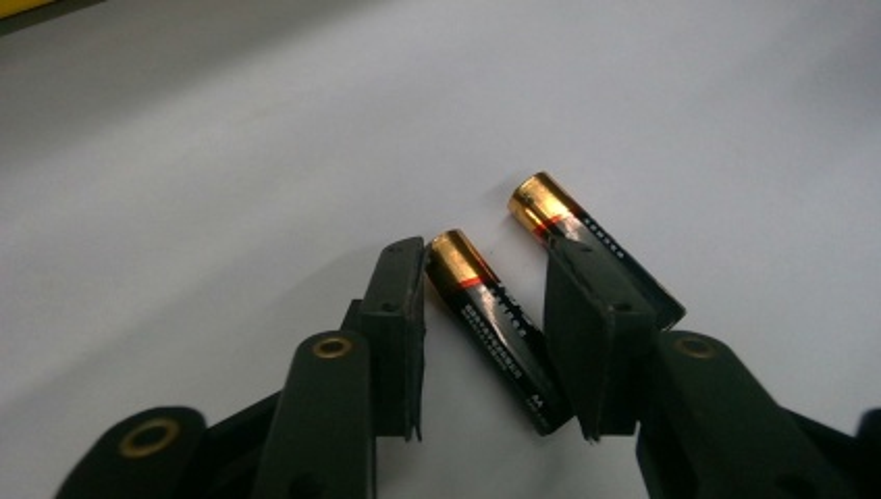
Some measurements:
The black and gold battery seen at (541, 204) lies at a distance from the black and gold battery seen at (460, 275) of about 2.9 cm.
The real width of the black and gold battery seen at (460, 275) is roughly 1.3 cm.
